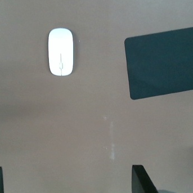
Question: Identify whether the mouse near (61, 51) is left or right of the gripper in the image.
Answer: left

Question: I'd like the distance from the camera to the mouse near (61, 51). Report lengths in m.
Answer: ~0.511 metres

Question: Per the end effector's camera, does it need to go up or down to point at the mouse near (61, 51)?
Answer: up

